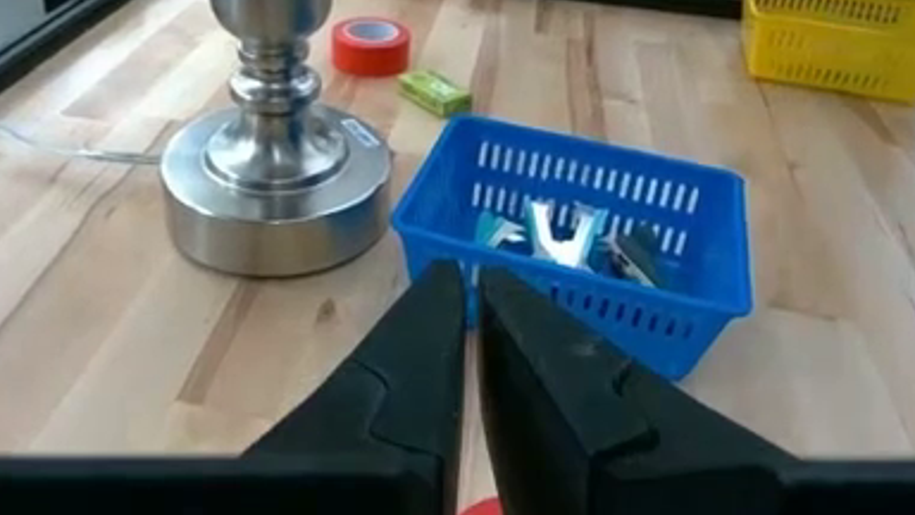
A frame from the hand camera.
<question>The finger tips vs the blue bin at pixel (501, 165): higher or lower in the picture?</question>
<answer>The finger tips are lower in the picture.</answer>
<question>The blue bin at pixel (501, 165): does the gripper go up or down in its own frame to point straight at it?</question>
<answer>It's down in the gripper's frame.</answer>
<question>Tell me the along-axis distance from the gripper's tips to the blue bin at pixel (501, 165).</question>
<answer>Close to 30.6 centimeters.</answer>
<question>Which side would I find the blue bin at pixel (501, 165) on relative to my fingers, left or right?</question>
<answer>Easy: right.</answer>
